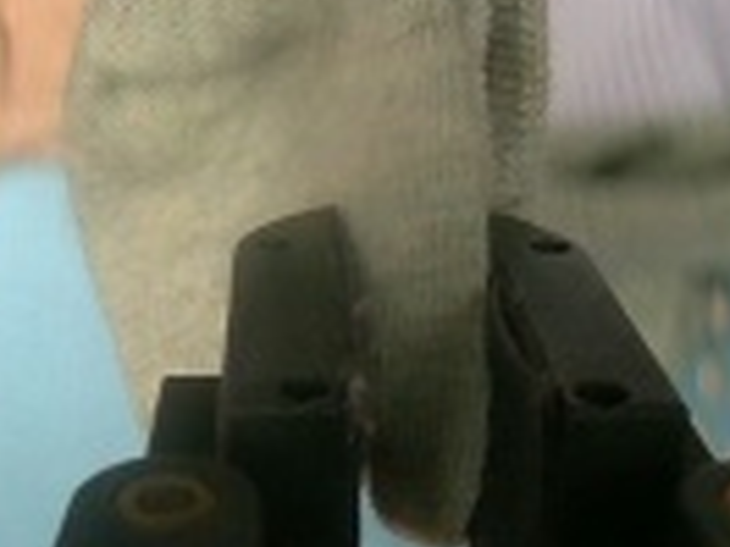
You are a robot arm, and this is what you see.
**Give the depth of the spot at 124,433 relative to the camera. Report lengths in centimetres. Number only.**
26.5

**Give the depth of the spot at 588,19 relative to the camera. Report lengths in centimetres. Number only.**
24.0

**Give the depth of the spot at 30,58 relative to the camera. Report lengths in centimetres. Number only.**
23.7

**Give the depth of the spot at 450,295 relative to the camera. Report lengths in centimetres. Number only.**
9.5

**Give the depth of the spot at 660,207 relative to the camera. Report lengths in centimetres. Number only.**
21.7

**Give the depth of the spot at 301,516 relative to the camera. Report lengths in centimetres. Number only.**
7.8

